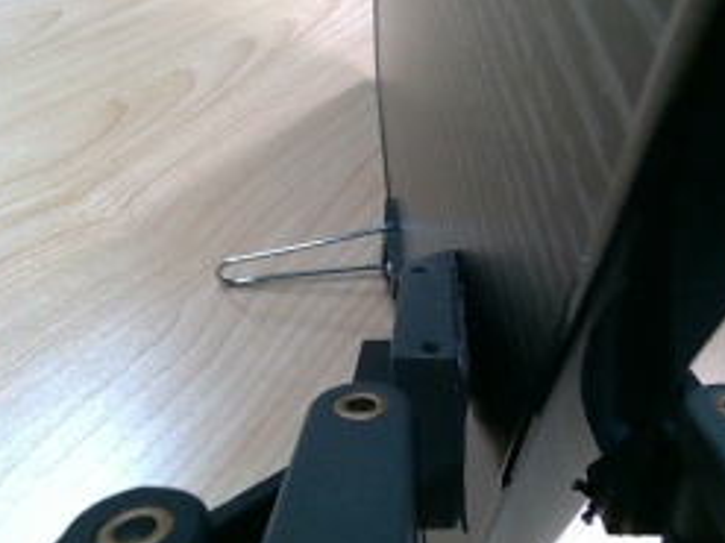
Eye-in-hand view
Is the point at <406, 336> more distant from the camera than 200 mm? no
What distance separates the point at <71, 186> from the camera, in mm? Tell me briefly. That's 269 mm.
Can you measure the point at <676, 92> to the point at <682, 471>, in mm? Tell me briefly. Close to 48 mm.
